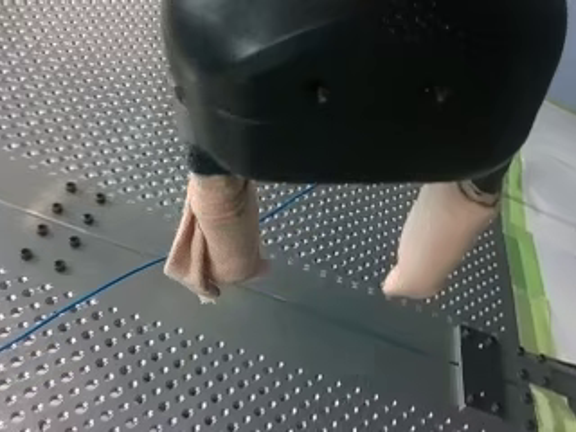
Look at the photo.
Q: What's the depth of the spot at pixel (294, 344) in this frame? Tell me briefly.
A: Maybe 53.4 cm.
Q: What's the depth of the spot at pixel (18, 337) in this frame? Tell me briefly.
A: Maybe 45.0 cm.
Q: What's the depth of the spot at pixel (218, 391) in this frame? Tell me briefly.
A: Maybe 47.8 cm.
Q: What's the depth of the spot at pixel (519, 249) in this frame? Tell me briefly.
A: Maybe 76.5 cm.
Q: What's the depth of the spot at pixel (351, 267) in this frame? Tell me briefly.
A: Maybe 62.8 cm.
Q: What's the depth of the spot at pixel (53, 139) in this frame? Tell me briefly.
A: Maybe 60.0 cm.
